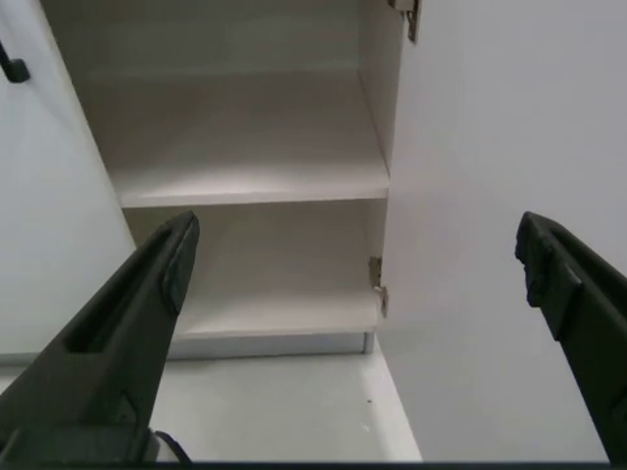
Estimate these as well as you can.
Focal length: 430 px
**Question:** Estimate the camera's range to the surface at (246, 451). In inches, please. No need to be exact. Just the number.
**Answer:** 28

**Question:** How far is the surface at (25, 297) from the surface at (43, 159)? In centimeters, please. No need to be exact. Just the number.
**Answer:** 27

